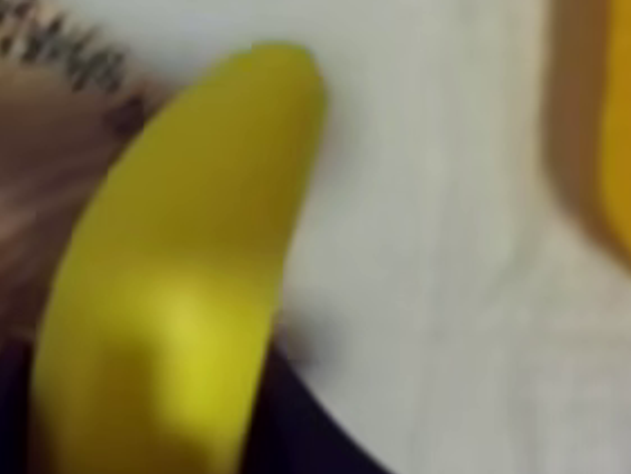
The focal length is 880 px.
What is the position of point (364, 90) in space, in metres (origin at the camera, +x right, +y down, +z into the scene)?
(0.019, -0.053, 0.318)

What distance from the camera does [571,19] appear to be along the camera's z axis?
0.338 m

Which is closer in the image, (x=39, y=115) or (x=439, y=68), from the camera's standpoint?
(x=39, y=115)

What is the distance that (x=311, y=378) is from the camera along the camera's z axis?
1.018ft

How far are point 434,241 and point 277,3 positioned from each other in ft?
0.343

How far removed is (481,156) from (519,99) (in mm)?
28

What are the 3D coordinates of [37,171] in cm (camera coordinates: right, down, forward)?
(-9.5, -2.2, 28.7)

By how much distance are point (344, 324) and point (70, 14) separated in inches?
5.74

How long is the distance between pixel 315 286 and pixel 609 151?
120 millimetres

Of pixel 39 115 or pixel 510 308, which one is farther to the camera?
pixel 510 308

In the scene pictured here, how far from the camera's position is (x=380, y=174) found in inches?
12.53

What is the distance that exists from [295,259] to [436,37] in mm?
100

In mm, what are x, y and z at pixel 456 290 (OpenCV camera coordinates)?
(53, 20, 323)

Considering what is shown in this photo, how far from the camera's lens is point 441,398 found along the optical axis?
0.320 metres

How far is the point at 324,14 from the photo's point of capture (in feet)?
1.038

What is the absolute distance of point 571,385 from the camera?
1.088 feet

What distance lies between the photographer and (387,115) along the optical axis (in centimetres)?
32.0

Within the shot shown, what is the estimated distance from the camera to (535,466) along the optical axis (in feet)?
1.073

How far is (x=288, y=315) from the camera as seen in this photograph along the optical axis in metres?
0.309

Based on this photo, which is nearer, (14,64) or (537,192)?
(14,64)
